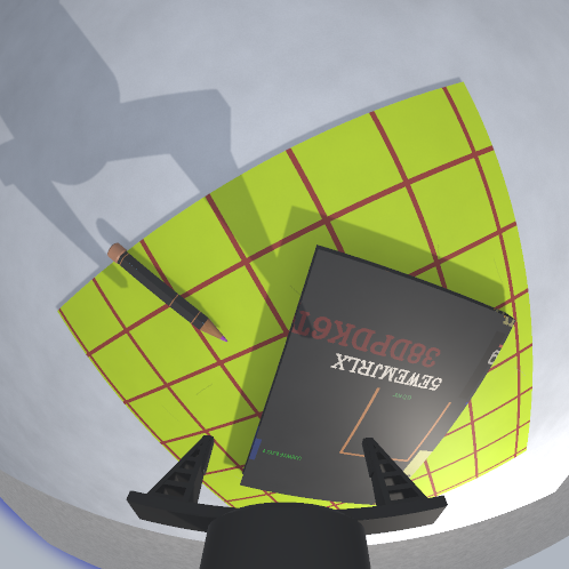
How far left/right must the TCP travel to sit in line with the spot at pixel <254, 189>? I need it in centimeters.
Around 2 centimeters left.
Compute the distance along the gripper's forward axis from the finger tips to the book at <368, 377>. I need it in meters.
Approximately 0.03 meters.
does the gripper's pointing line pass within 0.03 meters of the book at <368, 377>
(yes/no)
No
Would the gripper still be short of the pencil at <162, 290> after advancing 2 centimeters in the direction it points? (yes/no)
Yes
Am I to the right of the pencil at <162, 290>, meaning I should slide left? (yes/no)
Yes
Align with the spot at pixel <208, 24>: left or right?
Easy: left.
